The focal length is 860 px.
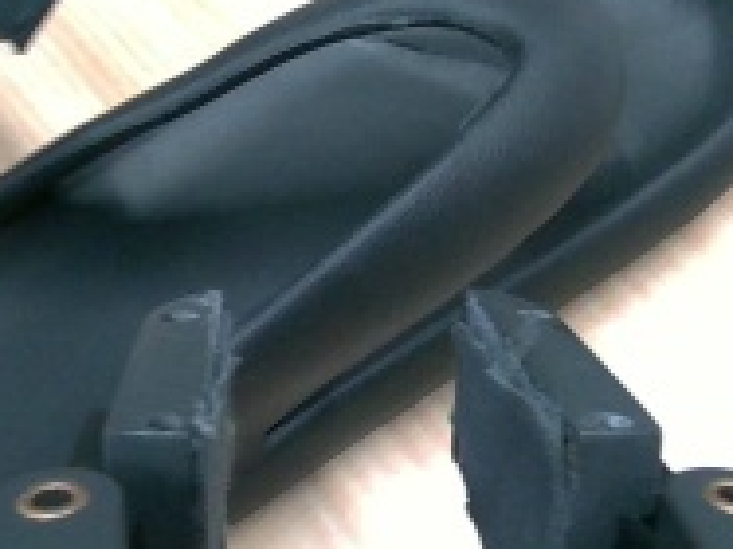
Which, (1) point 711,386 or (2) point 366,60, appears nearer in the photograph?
(1) point 711,386

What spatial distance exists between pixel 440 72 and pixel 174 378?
0.152m

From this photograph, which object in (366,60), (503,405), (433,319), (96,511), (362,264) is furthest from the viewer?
(366,60)

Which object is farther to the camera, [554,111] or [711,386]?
[711,386]

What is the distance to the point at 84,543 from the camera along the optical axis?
0.063 m

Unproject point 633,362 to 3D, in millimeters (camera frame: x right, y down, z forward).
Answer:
(56, 19, 189)

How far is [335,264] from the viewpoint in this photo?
0.143 metres

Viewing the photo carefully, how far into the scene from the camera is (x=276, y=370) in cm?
14.6

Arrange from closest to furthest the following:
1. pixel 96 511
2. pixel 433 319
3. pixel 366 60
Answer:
1. pixel 96 511
2. pixel 433 319
3. pixel 366 60

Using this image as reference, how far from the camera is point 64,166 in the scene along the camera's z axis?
182 mm

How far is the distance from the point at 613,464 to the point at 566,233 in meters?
0.112

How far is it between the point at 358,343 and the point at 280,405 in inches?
0.71

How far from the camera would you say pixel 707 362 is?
7.36 inches

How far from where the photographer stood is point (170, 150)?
0.205 m

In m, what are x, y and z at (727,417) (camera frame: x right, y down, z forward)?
(0.072, 0.029, 0.179)

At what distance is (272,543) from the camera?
0.176m

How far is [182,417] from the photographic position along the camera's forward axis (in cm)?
7.4

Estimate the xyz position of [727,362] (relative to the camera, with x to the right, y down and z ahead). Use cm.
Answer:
(7.5, 1.9, 18.6)

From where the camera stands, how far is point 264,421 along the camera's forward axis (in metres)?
0.154

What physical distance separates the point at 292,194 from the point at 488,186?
60mm

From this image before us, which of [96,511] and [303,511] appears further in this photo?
[303,511]

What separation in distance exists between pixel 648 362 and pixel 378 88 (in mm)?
90

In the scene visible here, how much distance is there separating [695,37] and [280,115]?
10.1cm
